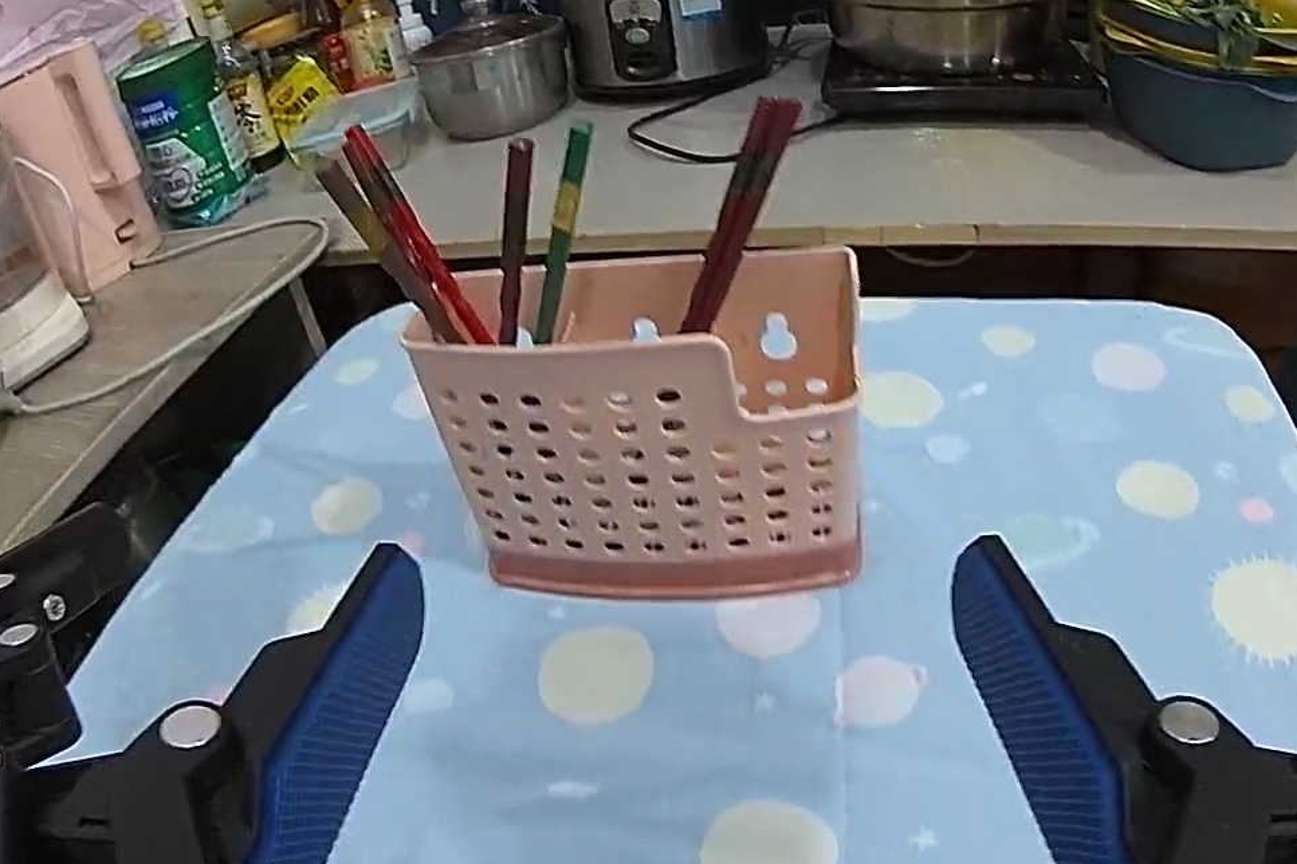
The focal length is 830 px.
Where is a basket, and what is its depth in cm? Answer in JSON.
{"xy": [627, 460], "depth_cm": 34.0}
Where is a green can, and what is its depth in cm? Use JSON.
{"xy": [187, 128], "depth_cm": 78.8}
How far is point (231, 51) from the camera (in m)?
0.92
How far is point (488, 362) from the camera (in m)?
0.32
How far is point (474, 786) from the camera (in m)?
0.30
